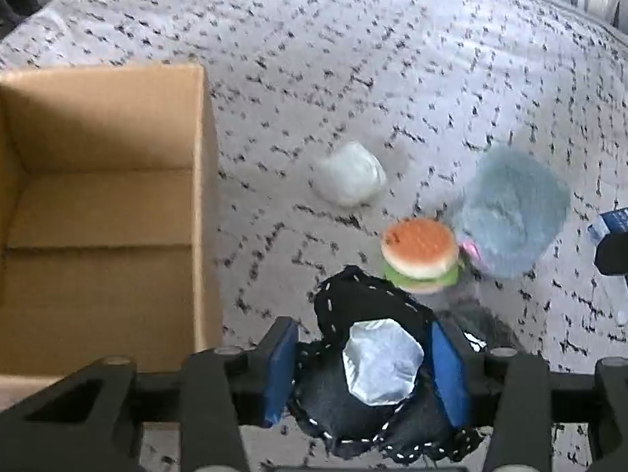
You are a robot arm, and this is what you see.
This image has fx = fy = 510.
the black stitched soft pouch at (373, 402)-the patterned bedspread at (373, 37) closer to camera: black stitched soft pouch
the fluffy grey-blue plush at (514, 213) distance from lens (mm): 304
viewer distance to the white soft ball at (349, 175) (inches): 13.9
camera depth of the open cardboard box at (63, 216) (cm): 30.4
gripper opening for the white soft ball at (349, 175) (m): 0.046
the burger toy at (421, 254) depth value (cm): 30.9
